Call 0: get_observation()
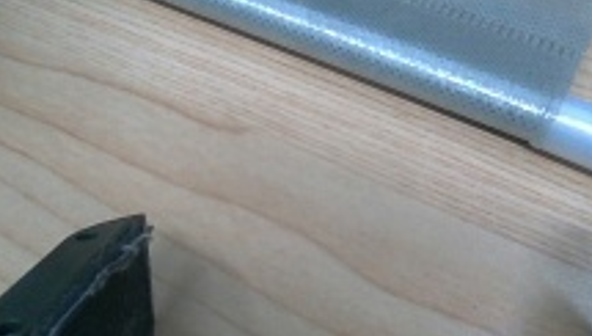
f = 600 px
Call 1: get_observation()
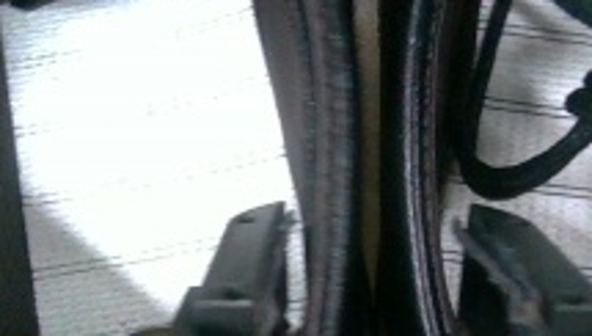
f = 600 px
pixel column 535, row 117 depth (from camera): 141 mm
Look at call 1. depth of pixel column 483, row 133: 142 mm
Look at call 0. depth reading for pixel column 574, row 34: 139 mm
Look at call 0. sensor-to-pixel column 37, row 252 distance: 123 mm
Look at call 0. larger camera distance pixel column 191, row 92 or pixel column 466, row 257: pixel column 191, row 92
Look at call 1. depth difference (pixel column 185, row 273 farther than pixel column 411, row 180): 77 mm
